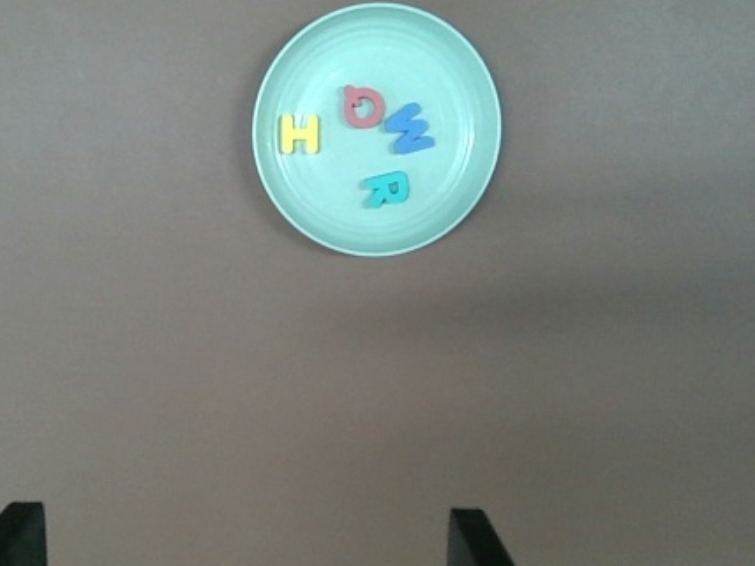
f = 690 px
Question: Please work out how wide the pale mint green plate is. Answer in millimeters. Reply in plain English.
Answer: Around 199 millimeters, I'd say.

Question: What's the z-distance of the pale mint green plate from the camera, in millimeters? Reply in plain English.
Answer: I'd say 579 millimeters.

